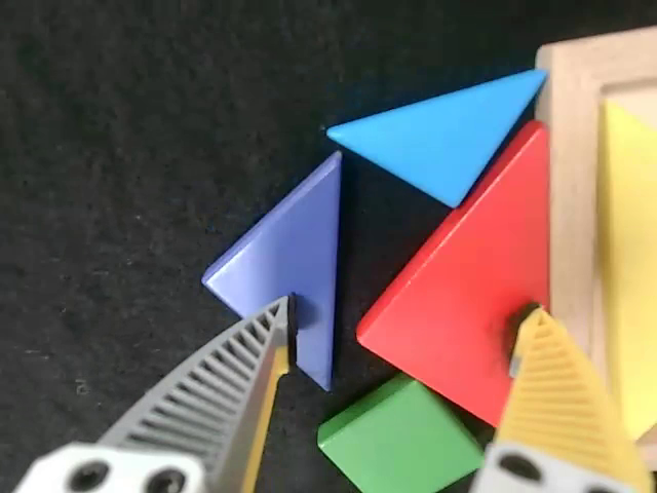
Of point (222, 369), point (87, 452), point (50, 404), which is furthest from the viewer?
point (50, 404)

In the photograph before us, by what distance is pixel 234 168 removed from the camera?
0.369ft

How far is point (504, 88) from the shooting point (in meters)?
0.099

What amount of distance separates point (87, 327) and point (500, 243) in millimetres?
112

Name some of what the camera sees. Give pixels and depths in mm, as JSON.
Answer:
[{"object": "red triangle", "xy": [472, 298], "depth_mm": 116}, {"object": "blue triangle", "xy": [441, 139], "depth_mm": 103}, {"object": "violet triangle", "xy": [293, 267], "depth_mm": 118}]

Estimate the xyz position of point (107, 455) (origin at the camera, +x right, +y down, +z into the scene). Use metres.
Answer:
(-0.033, 0.033, 0.073)

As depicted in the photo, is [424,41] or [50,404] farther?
[50,404]

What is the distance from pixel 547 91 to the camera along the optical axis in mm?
101

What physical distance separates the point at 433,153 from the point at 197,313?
0.245ft

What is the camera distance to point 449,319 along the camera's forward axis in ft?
0.387

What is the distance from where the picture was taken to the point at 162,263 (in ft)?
0.402

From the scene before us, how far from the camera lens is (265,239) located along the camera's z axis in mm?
115

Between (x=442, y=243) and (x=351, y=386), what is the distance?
52 mm

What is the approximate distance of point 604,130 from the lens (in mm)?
102

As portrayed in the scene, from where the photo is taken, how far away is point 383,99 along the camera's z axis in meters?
0.105

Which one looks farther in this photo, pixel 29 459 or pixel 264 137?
pixel 29 459

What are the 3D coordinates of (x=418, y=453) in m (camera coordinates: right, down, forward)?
(0.028, 0.059, 0.131)

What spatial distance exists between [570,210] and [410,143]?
0.132 ft
